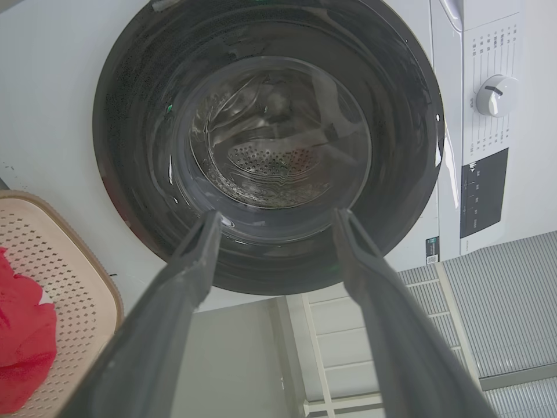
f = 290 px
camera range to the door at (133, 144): 398 millimetres
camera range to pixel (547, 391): 1276 millimetres
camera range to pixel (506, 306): 1444 millimetres
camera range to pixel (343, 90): 385 millimetres
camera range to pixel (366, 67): 343 millimetres
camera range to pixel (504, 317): 1433 millimetres
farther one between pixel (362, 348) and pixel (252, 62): Pixel (362, 348)
